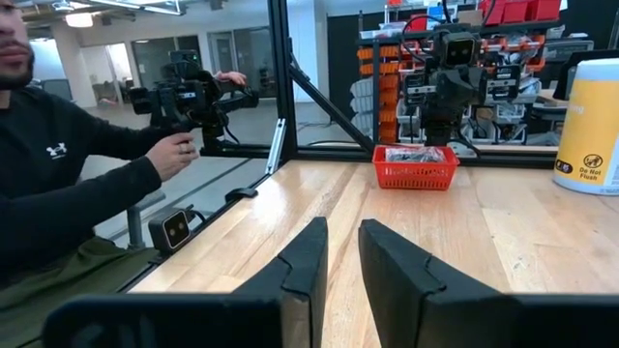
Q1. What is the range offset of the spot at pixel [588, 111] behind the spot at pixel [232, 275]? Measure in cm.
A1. ~12 cm

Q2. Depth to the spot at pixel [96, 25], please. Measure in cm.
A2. ~435 cm

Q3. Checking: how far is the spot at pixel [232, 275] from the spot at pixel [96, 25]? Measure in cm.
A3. ~539 cm

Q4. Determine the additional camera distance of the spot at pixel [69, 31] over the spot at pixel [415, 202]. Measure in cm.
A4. ~377 cm

